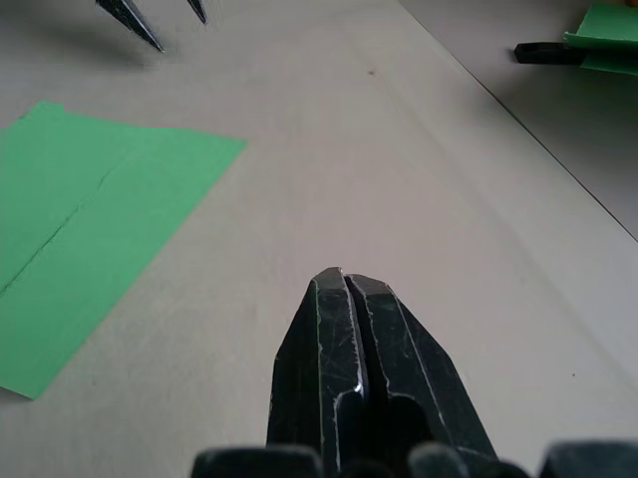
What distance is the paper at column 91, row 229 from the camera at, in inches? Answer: About 7.2 in.
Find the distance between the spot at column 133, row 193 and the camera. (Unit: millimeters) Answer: About 194 mm.
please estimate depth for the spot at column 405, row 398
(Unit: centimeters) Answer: About 5.7 cm.
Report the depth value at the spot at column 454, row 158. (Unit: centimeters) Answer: About 19.9 cm.
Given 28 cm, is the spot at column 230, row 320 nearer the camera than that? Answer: Yes.
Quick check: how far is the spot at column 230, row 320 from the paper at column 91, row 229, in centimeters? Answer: About 8.5 cm.
